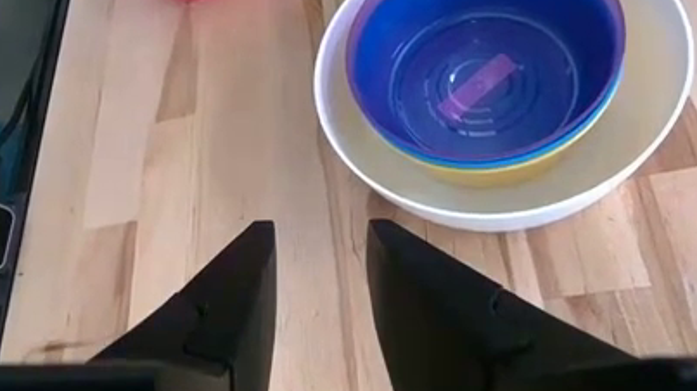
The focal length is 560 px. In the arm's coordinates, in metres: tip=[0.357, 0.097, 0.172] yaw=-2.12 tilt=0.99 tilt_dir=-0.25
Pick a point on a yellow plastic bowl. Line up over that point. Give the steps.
Yellow plastic bowl: at (498, 172)
Where the gripper would land: (464, 387)
Offset right in the image ≈ 0.035 m
Offset up in the image ≈ 0.068 m
Image right, in the arm's axes = (cos(yaw), sin(yaw)) = (cos(-2.12), sin(-2.12)) = (-0.522, -0.853)
Image up, in the arm's axes = (-sin(yaw), cos(yaw)) = (0.853, -0.522)
Move = offset right × image right + offset up × image up = 0.035 × (-0.522, -0.853) + 0.068 × (0.853, -0.522) = (0.040, -0.065) m
Goal = tip + move = (0.357, 0.097) + (0.040, -0.065) = (0.397, 0.032) m
Length of the move = √(0.040² + (-0.065)²) = 0.076 m
Lined up already (within 0.02 m)? 0.076 ≥ 0.02, so no
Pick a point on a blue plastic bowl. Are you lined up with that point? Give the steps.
Blue plastic bowl: at (492, 66)
Where the gripper would land: (464, 387)
Offset right in the image ≈ 0.043 m
Offset up in the image ≈ 0.142 m
Image right, in the arm's axes = (cos(yaw), sin(yaw)) = (cos(-2.12), sin(-2.12)) = (-0.522, -0.853)
Image up, in the arm's axes = (-sin(yaw), cos(yaw)) = (0.853, -0.522)
Move = offset right × image right + offset up × image up = 0.043 × (-0.522, -0.853) + 0.142 × (0.853, -0.522) = (0.099, -0.111) m
Goal = tip + move = (0.357, 0.097) + (0.099, -0.111) = (0.456, -0.014) m
Length of the move = √(0.099² + (-0.111)²) = 0.149 m
Lined up (within 0.02 m)? 0.149 ≥ 0.02, so no
